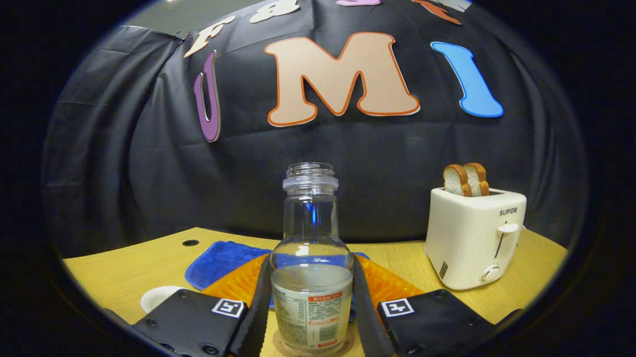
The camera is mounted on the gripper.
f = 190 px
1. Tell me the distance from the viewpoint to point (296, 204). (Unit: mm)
115 mm
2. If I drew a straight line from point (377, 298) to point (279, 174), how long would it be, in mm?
416 mm
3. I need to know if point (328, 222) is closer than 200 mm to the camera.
yes
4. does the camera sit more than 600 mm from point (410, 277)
no
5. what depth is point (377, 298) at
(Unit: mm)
75 mm
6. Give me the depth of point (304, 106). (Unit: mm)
400 mm
